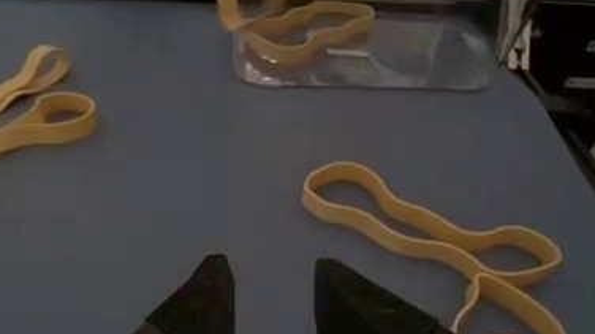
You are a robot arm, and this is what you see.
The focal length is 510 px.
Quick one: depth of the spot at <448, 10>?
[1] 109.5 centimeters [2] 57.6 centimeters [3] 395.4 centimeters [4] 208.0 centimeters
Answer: [2]
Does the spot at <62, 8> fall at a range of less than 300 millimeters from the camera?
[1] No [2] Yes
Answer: [1]
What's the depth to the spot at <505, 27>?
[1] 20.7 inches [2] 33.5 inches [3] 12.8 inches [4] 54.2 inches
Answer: [1]
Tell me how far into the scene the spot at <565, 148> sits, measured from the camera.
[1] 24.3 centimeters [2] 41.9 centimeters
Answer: [2]
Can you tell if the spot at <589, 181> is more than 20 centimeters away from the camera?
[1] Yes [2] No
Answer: [1]
